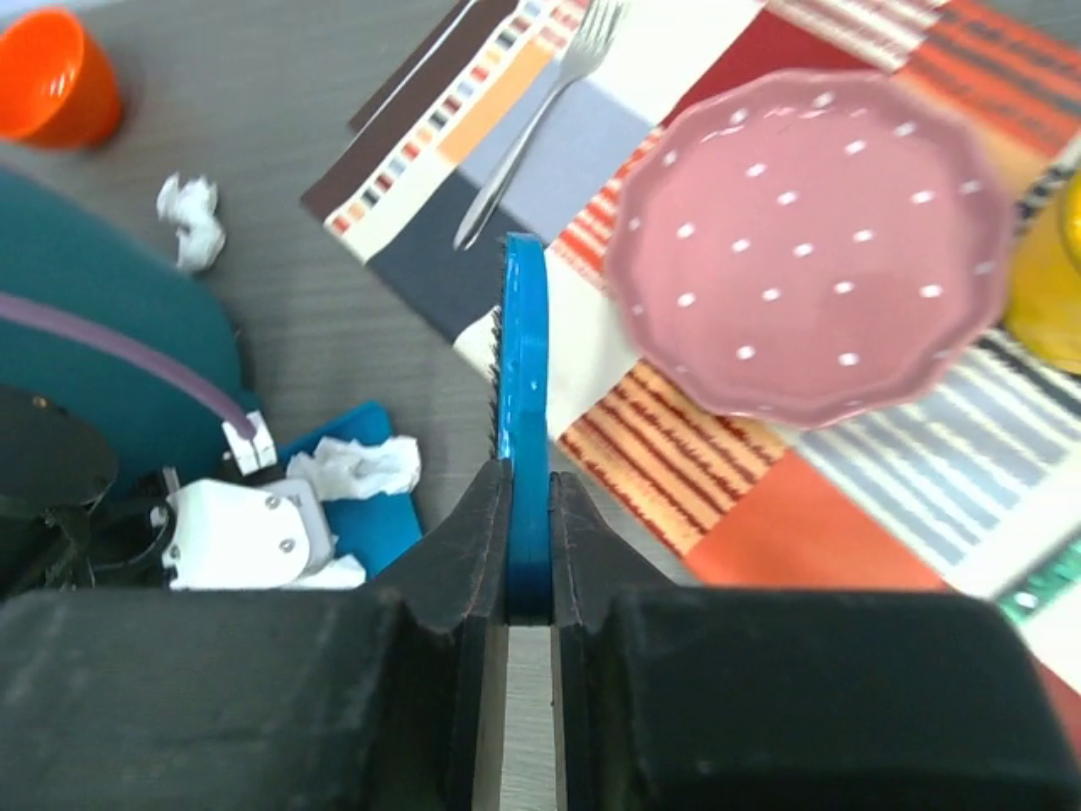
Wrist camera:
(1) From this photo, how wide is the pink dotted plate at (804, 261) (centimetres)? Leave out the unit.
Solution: 19.0
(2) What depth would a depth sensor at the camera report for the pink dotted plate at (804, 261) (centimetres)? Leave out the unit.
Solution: 34.6
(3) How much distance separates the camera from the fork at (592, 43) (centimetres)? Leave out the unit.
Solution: 42.2
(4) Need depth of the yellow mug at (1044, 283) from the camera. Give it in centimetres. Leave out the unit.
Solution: 26.9
